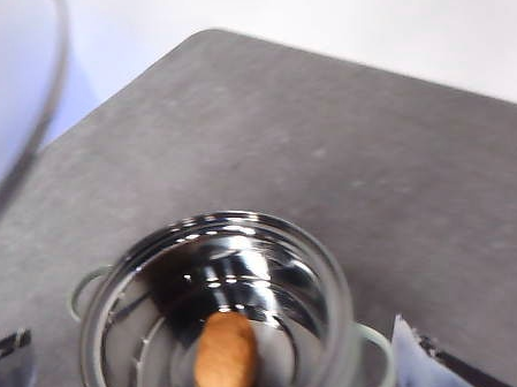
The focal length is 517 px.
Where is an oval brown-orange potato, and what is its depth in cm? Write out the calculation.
Position in the image: (224, 360)
Edge pixels: (195, 359), (257, 367)
Apparent size = √((257 - 195)² + (367 - 359)²) = 63 px
Real size ≈ 5.5 cm
Depth = focal length · real size / apparent size = 517 · 5.5 / 63 = 45.1 cm
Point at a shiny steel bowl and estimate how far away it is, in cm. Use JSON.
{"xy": [146, 326], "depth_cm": 53.5}
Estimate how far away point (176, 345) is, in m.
0.555
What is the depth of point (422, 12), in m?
0.710
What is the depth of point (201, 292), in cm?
55.0
